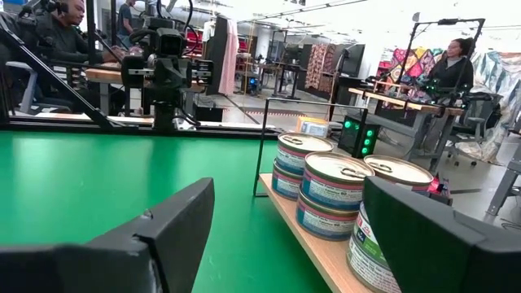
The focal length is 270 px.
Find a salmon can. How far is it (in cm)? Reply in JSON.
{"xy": [328, 223], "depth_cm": 31.7}
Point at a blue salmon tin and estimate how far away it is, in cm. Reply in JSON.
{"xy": [286, 181], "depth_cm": 40.0}
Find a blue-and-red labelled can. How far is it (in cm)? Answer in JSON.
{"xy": [335, 173], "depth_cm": 31.5}
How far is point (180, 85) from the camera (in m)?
0.529
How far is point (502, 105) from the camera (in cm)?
373.1
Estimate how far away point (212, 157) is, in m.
0.621
